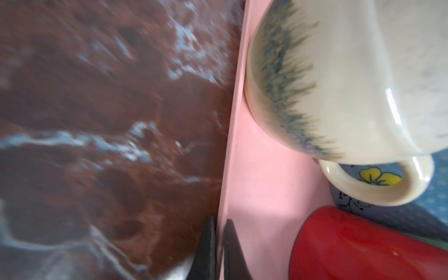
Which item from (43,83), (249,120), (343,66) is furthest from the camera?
(249,120)

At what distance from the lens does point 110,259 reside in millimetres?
77

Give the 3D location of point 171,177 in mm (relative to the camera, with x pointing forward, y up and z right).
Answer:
(90, -20, -30)

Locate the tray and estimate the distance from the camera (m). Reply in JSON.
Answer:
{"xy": [254, 181], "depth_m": 0.105}

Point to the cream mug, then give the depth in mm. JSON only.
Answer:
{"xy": [339, 72], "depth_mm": 48}

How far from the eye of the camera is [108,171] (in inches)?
3.04

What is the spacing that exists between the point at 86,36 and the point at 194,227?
10.8 cm

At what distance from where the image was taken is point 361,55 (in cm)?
4.4

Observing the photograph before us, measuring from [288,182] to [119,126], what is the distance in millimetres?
115

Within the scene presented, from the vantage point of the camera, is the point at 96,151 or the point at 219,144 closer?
the point at 96,151

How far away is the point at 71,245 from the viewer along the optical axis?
0.071m

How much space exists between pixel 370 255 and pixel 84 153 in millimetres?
162

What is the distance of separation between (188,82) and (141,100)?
0.093 feet

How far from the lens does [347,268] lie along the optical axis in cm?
9.4

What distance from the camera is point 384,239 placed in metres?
0.095

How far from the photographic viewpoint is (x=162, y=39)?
0.088 m

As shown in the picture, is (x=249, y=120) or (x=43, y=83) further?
(x=249, y=120)

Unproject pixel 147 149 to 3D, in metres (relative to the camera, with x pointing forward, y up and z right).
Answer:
(0.085, -0.005, -0.041)

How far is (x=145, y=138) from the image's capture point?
0.277 feet
